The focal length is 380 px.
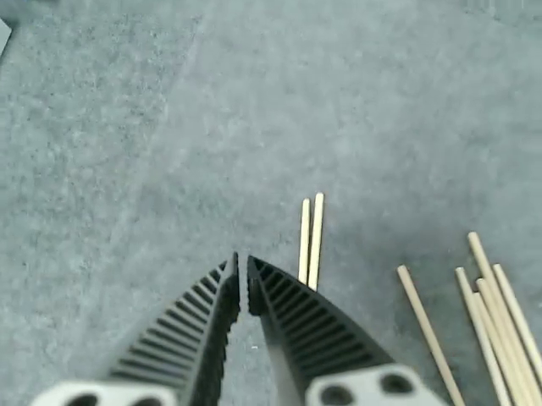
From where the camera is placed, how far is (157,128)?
28.6 centimetres

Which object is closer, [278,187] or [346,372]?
[346,372]

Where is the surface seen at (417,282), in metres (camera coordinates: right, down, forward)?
(0.099, 0.053, 0.257)

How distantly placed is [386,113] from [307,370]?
0.798 ft

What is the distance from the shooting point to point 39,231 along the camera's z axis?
0.881ft

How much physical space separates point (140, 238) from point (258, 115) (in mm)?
124

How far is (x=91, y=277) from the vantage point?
26.1cm

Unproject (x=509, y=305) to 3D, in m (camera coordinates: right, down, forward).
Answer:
(0.158, 0.067, 0.253)

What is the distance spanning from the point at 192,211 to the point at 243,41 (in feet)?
0.466

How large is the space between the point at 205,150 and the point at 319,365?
22.1 centimetres

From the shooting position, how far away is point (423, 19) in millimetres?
305

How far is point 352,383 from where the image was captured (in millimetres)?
72

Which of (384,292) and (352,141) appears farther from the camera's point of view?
(352,141)

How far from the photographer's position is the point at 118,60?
300 mm

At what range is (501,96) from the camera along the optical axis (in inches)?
11.35

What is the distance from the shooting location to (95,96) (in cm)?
29.3

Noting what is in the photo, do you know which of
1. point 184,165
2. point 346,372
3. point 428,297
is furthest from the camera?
point 184,165
